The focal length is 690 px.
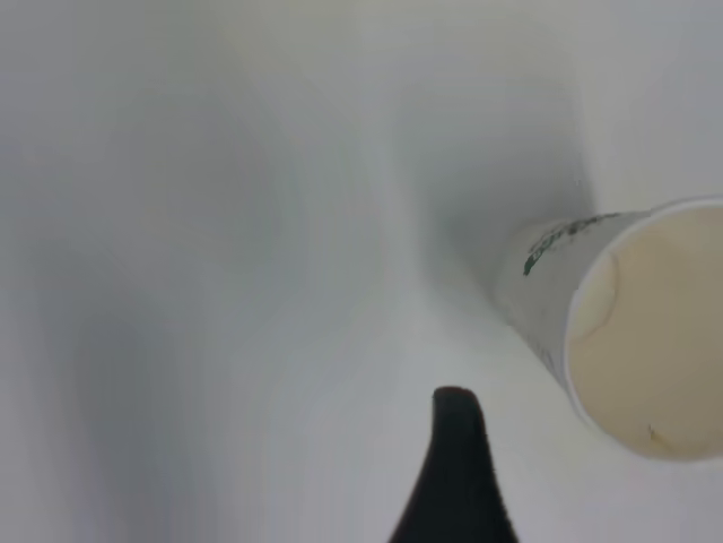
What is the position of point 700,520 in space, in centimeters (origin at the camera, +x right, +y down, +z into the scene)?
(18.0, 13.1, 37.9)

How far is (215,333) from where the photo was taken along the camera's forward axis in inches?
12.89

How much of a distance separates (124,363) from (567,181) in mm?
229

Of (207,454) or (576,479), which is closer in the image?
(207,454)

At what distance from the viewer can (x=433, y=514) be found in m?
0.09

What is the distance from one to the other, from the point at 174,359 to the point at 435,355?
126 millimetres

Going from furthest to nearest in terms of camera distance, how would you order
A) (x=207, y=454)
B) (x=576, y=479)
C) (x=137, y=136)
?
1. (x=576, y=479)
2. (x=207, y=454)
3. (x=137, y=136)

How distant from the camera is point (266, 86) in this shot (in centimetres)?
31.4

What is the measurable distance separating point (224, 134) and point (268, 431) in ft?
0.47

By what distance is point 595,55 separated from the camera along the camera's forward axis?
0.33m

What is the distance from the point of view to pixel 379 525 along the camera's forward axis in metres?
0.35

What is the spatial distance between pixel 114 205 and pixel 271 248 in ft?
0.23

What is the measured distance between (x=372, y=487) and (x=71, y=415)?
0.15m

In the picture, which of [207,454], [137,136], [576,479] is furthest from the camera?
[576,479]

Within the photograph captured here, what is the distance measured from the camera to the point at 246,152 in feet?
1.04

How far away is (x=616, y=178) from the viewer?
1.126 feet

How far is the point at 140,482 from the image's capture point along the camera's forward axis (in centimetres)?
33.4

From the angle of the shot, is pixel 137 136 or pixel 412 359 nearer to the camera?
pixel 137 136

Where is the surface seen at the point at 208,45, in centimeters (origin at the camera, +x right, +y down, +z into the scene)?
(-7.1, -10.3, 30.7)

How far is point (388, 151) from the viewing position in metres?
0.33

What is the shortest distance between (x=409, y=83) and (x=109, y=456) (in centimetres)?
22.5

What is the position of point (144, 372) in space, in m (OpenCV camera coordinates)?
(-0.105, 0.044, 0.326)
